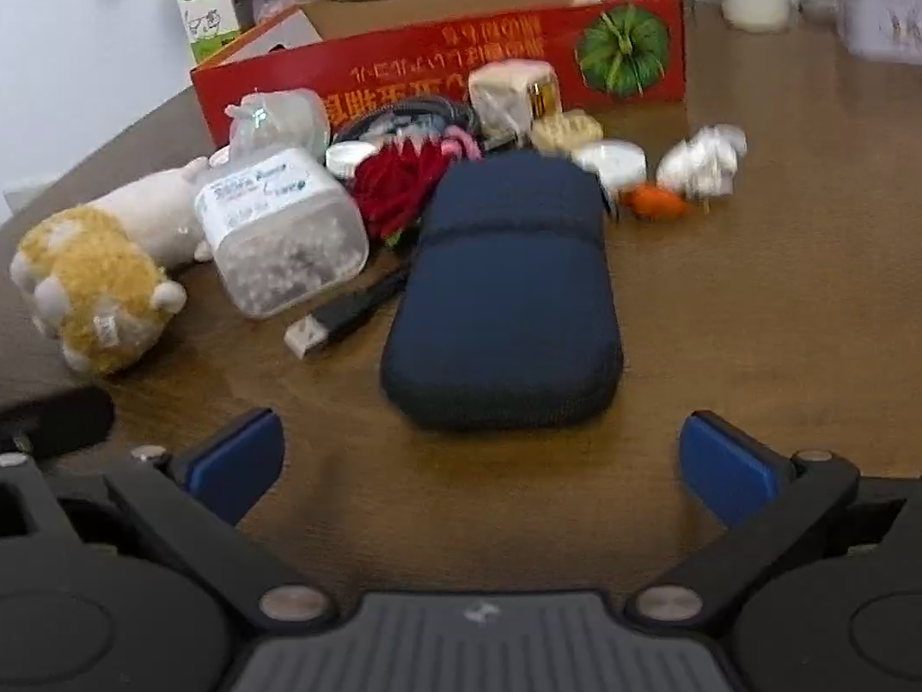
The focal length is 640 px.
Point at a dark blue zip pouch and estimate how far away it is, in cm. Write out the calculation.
Pixel: (509, 290)
Edges: (401, 297), (611, 284)
Apparent size = sqrt((611 - 401)^2 + (297 - 284)^2) = 210 px
True size ≈ 6.7 cm
Depth = focal length * true size / apparent size = 640 * 6.7 / 210 = 20.4 cm
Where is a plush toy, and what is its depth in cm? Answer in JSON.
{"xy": [93, 285], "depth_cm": 21.9}
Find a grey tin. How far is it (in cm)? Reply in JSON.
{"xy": [905, 15], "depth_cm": 38.4}
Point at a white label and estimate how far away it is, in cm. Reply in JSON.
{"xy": [265, 190], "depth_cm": 25.8}
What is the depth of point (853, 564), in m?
0.057
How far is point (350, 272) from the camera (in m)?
0.266
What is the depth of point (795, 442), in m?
0.159
